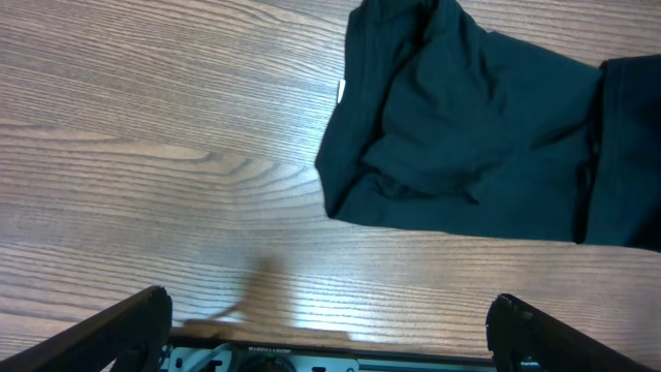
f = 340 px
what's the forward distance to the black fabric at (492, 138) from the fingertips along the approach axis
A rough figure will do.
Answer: 30 centimetres
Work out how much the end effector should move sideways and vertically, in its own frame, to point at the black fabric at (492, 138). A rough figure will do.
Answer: Right 18 centimetres and down 5 centimetres
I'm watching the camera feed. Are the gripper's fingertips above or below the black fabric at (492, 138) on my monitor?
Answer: Below
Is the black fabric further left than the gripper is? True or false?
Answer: False
